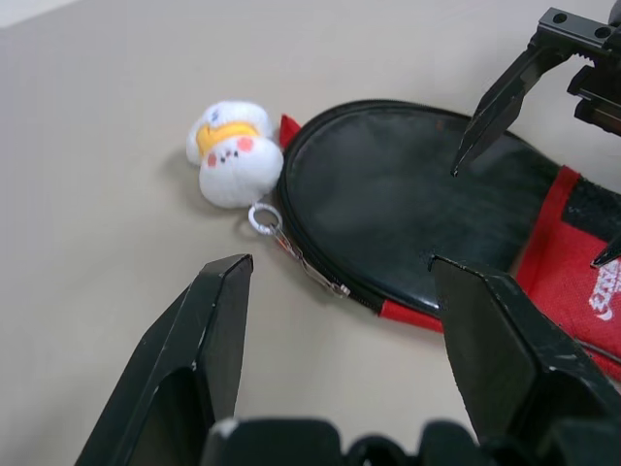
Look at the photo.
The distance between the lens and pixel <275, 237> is 0.213 m.
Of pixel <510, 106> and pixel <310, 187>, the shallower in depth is pixel <510, 106>.
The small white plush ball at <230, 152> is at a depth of 0.198 m.
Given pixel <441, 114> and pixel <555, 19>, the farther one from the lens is pixel <441, 114>.
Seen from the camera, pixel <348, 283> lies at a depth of 0.195 m.
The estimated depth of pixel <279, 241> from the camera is 0.212 m.
